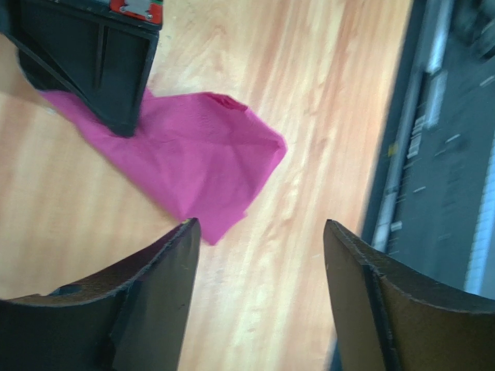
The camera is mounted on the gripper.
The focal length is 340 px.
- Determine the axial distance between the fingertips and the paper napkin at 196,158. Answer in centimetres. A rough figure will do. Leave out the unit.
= 8
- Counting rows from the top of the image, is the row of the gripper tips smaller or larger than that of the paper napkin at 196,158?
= larger
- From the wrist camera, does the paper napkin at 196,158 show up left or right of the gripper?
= left
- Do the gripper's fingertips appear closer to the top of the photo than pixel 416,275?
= yes
